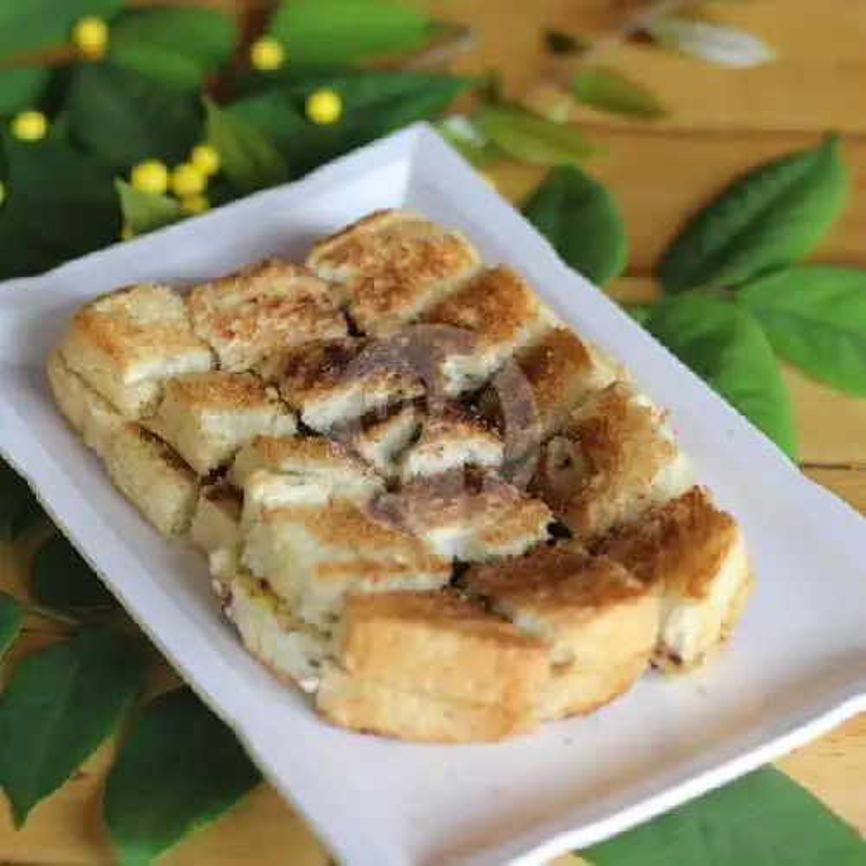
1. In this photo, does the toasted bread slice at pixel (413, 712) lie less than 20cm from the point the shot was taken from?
no
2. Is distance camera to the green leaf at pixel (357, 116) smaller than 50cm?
no
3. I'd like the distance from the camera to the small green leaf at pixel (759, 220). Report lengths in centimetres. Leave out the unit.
65.4
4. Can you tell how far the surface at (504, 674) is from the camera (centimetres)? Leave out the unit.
50.3
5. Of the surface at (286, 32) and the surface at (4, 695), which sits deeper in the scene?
surface at (286, 32)
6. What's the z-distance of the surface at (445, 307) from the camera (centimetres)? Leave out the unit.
57.5
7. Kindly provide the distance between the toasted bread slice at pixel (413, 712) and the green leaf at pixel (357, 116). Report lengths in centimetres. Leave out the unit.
21.2
